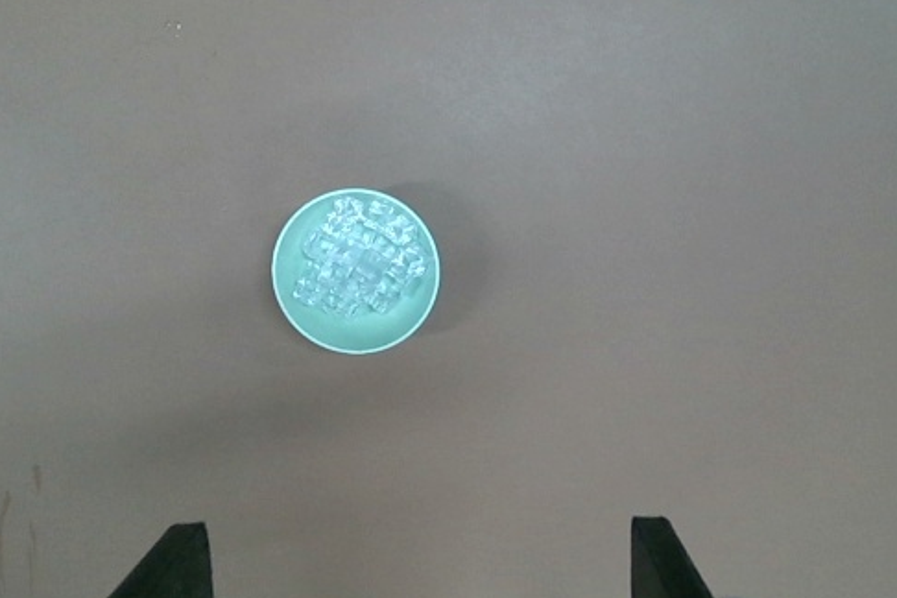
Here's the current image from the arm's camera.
Side to side, the width of the ice near x=355, y=259 is about 10.4 centimeters.
The distance from the camera to the ice near x=355, y=259 is 60.0 centimeters.
